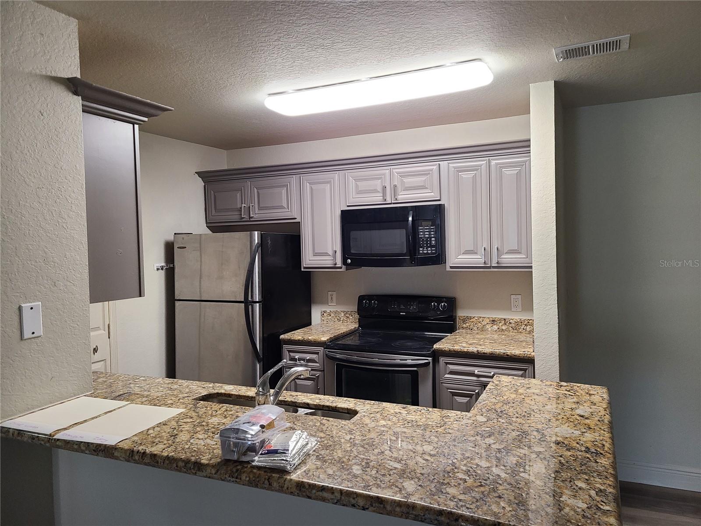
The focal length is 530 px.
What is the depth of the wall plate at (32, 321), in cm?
176.3
